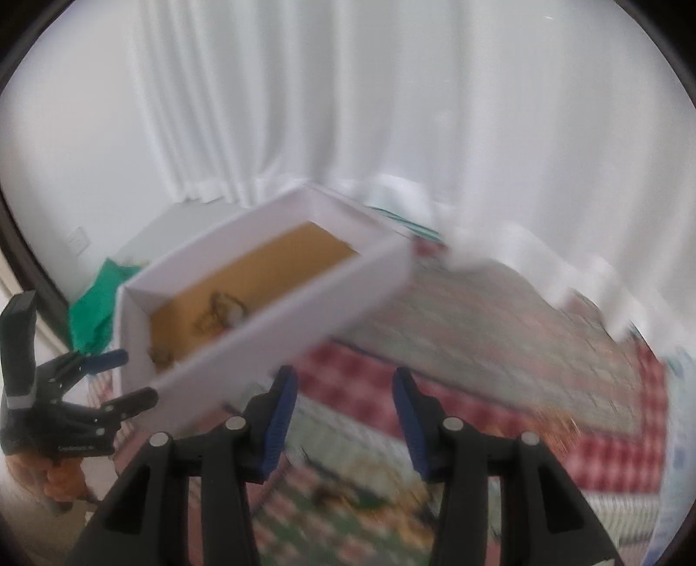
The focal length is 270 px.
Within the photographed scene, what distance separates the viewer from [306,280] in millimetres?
469

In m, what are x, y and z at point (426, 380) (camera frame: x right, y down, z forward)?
(0.105, 0.102, 0.319)

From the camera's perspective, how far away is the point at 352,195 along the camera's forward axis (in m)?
0.558

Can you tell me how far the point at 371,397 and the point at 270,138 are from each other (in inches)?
23.20

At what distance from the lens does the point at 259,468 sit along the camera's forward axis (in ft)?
0.210

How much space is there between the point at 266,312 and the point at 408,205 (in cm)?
38.7

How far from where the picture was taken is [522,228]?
0.363 m

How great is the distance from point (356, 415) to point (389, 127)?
500 millimetres

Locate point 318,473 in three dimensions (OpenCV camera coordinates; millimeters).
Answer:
(-28, 197, 257)

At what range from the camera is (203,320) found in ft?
1.429

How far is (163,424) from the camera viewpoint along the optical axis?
275 millimetres

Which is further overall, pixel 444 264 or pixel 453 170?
pixel 444 264

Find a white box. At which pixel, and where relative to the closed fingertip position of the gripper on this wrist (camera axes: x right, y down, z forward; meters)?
[279, 314], offset (-0.074, -0.021, 0.170)

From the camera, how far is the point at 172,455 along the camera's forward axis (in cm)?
6.0

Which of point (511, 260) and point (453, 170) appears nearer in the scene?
point (453, 170)

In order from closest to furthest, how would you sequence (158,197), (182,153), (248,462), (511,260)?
(248,462) → (511,260) → (182,153) → (158,197)

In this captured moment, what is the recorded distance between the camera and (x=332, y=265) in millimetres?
487

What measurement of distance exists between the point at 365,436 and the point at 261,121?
26.13 inches
